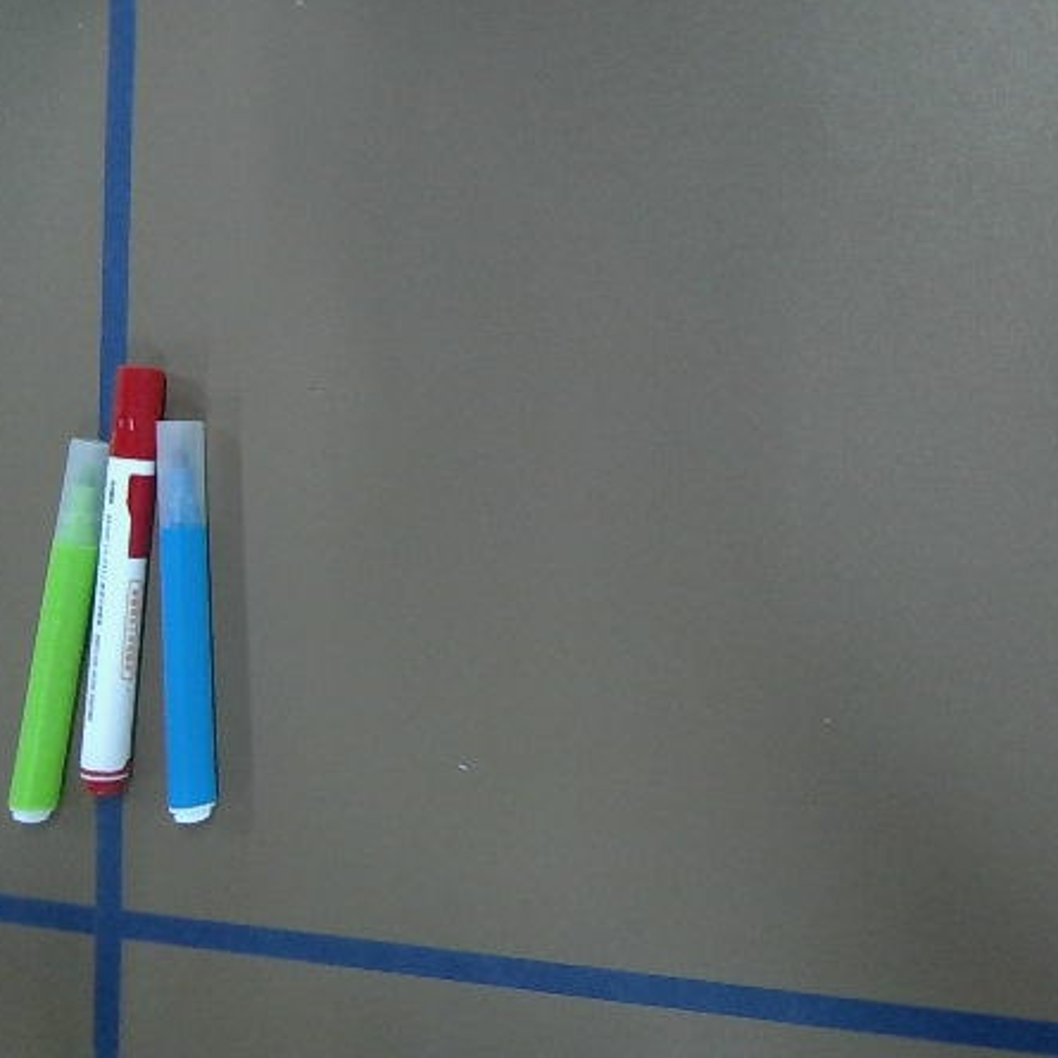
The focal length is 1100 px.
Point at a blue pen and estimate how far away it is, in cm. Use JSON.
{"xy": [191, 643], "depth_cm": 36.4}
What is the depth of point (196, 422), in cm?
36.6
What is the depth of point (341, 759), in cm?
36.3
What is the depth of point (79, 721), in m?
0.383
